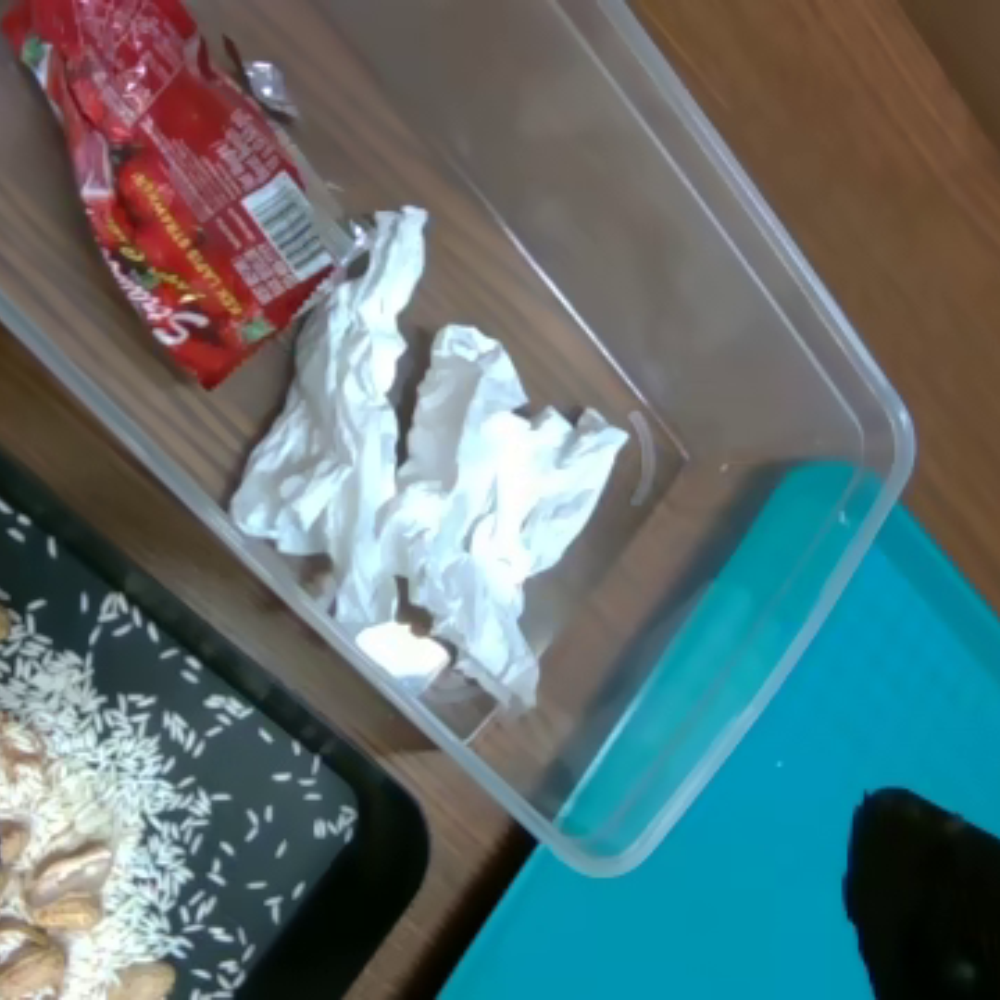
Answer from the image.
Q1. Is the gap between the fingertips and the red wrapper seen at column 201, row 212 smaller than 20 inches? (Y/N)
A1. Y.

